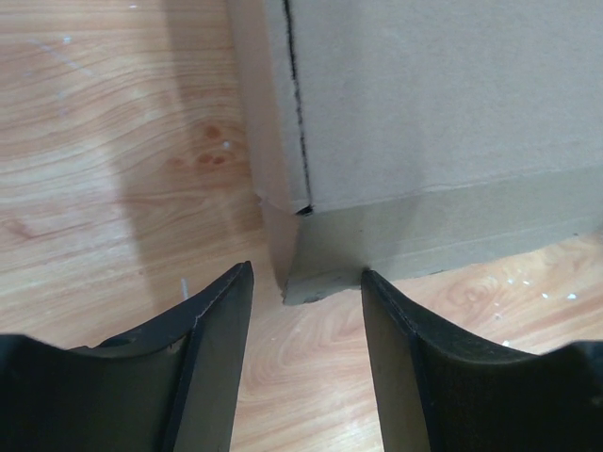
Prompt: Between pixel column 442, row 416 and pixel column 294, row 105, what's closest to the camera?
Response: Pixel column 442, row 416

Prompt: In this photo, does pixel column 187, row 32 lie less than 20 centimeters from the point the shot was taken from? Return a boolean.
Response: True

Prompt: Estimate the distance from the camera to pixel column 203, row 344.
Response: Approximately 8.3 centimeters

Prompt: Can you estimate how far pixel column 294, row 105 is from pixel column 33, row 292?
Response: Approximately 12.3 centimeters

Prompt: Is the gap between the camera and pixel column 569, row 92 smaller than 20 centimeters? Return a boolean.
Response: True

